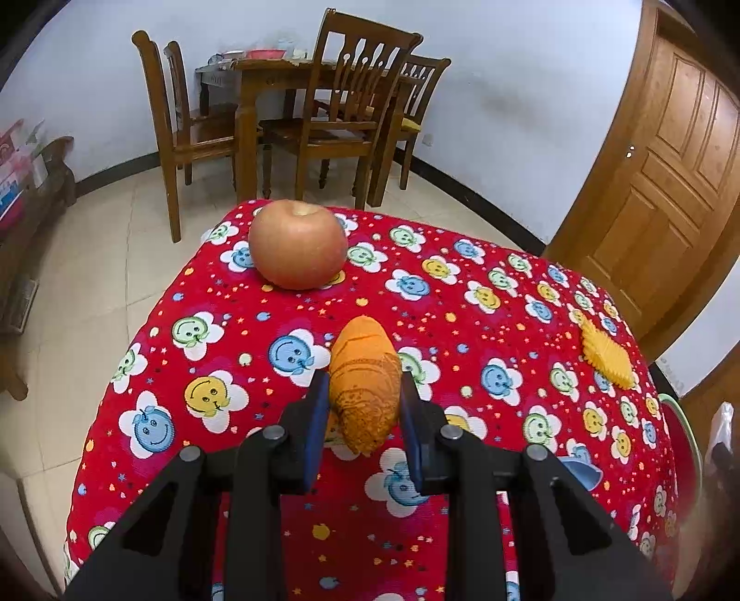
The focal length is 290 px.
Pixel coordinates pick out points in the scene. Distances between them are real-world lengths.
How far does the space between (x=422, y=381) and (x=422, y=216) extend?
1.488 metres

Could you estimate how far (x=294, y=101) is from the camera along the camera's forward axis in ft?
5.744

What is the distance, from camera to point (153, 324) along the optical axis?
161 millimetres

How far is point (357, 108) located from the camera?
893 mm

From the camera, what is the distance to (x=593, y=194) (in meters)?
1.055

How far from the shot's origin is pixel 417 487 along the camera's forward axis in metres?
0.064

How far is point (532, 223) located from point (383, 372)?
1.736m

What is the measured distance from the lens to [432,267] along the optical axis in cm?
26.6

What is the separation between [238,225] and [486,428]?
27.8 cm

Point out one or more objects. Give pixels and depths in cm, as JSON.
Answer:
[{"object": "orange crumpled wrapper", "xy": [366, 379], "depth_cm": 10.5}, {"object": "blue scrap", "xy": [581, 469], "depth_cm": 13.0}, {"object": "apple", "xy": [299, 250], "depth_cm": 18.6}, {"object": "red flowered tablecloth", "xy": [463, 324], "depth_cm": 22.0}]

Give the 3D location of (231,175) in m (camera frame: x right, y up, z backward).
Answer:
(-0.859, 0.831, -1.523)

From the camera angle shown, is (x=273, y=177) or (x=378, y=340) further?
(x=273, y=177)

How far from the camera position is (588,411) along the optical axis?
179 mm

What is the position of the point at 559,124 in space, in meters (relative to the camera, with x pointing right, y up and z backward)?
(1.041, 0.982, -1.033)

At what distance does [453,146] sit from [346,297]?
6.204 ft

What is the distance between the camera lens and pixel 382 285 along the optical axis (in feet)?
0.772

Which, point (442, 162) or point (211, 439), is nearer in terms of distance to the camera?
point (211, 439)

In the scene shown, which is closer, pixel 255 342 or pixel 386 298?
pixel 255 342
